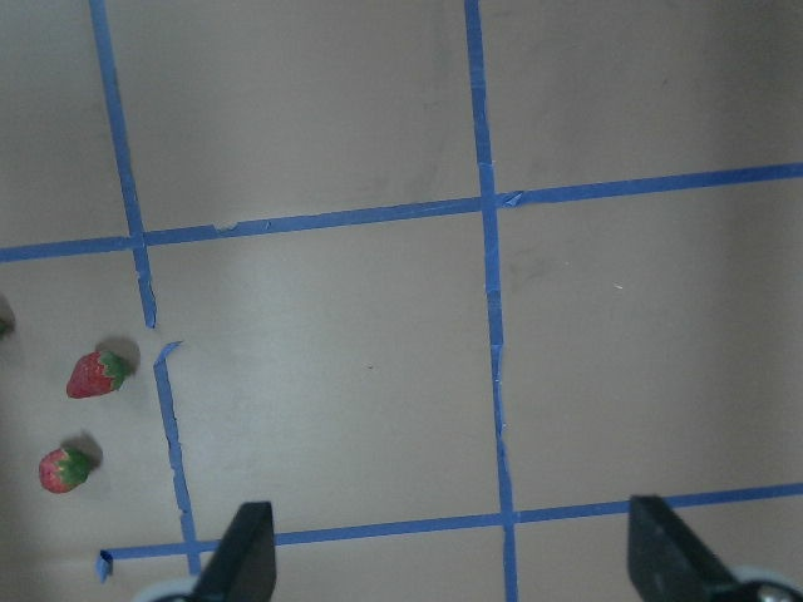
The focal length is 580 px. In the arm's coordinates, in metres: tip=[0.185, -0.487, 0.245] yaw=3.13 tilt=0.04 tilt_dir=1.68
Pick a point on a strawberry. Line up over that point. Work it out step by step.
Strawberry: pixel (98, 375)
Going straight down, the gripper lands at: (422, 332)
Gap right in the image ≈ -0.220 m
Gap up in the image ≈ -0.020 m
Image right, in the arm's axes = (cos(yaw), sin(yaw)) = (cos(3.13), sin(3.13)) = (-1.000, 0.012)
Image up, in the arm's axes = (-sin(yaw), cos(yaw)) = (-0.012, -1.000)
Move = gap right × image right + gap up × image up = -0.220 × (-1.000, 0.012) + (-0.020) × (-0.012, -1.000) = (0.220, 0.017) m
Goal = tip + move = (0.185, -0.487) + (0.220, 0.017) = (0.405, -0.470) m
Length of the move = √(0.220² + 0.017²) = 0.221 m
Already lined up (within 0.02 m)? 0.221 ≥ 0.02, so no
